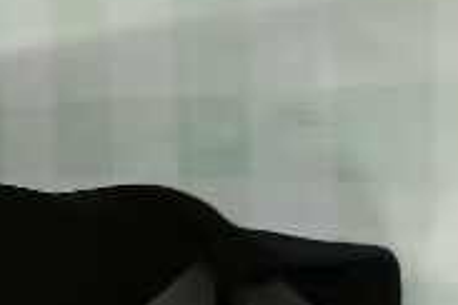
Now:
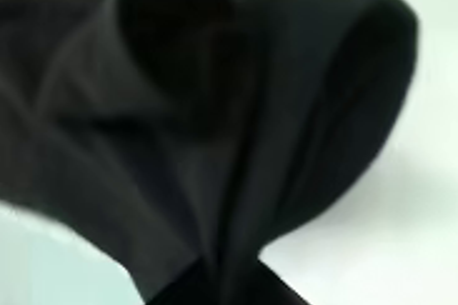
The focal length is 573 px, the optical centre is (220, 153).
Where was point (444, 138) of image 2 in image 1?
out of view
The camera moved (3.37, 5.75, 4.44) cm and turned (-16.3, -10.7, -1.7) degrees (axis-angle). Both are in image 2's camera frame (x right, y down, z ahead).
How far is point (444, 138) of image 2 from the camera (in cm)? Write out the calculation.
In image 1: out of view, so can't triangulate
Depth ≈ 20.8 cm
